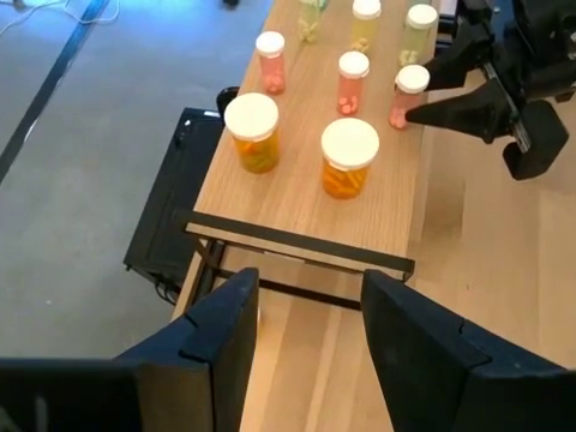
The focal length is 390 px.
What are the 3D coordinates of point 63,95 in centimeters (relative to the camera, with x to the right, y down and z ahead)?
(-100.3, -53.8, 169.4)

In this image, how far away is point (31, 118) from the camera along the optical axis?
1.636 meters

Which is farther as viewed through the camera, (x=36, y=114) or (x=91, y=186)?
(x=36, y=114)

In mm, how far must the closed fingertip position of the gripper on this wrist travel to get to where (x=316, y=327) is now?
366

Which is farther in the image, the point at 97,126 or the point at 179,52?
the point at 179,52

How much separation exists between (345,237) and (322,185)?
5.8 centimetres

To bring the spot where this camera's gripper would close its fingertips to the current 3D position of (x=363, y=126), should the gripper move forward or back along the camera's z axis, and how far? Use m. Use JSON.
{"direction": "forward", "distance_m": 0.220}

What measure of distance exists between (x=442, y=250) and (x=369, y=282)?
432 mm

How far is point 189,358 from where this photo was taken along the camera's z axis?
2.30 inches

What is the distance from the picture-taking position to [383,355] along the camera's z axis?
0.294ft

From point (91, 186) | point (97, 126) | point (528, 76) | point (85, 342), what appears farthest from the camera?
point (97, 126)

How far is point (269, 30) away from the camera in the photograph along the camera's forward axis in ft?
1.542

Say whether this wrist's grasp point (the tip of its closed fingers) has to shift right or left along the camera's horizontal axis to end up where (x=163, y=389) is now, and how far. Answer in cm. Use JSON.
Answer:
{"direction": "left", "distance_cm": 2.0}

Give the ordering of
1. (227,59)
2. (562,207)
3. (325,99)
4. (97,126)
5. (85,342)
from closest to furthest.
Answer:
1. (325,99)
2. (562,207)
3. (85,342)
4. (97,126)
5. (227,59)

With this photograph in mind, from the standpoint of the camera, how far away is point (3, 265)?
4.394 ft

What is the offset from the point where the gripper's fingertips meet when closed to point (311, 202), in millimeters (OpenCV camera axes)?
(15, -33, 259)

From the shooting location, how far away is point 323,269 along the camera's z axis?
487 mm

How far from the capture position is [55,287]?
51.15 inches

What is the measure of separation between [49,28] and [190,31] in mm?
725

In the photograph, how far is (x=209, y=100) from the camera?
5.440 feet

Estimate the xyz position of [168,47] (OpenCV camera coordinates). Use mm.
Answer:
(-562, -792, 1810)

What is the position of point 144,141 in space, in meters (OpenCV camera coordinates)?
(-0.585, -0.305, 1.565)

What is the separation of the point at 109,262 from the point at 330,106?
45.94 inches

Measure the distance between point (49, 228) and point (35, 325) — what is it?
0.356 m

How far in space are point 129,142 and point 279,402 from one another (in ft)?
4.613

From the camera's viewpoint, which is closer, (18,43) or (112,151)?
(112,151)

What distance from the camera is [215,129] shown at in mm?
1000
